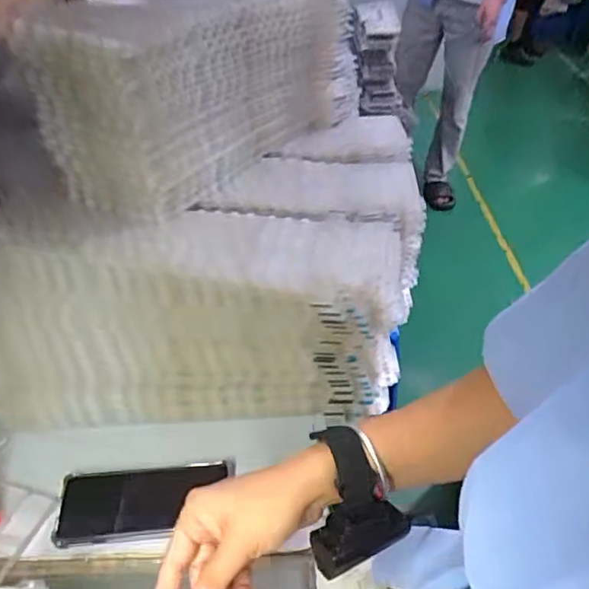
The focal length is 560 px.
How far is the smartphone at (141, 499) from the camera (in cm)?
56.4
